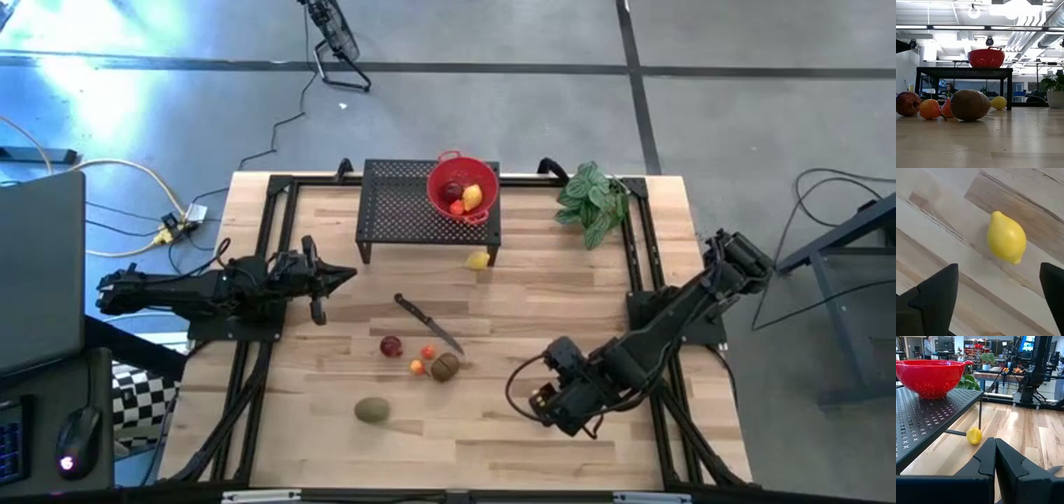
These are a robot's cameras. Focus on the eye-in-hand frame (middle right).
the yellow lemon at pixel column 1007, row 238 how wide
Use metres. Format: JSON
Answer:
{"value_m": 0.047}
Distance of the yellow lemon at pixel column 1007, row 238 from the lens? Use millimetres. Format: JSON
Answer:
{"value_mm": 200}
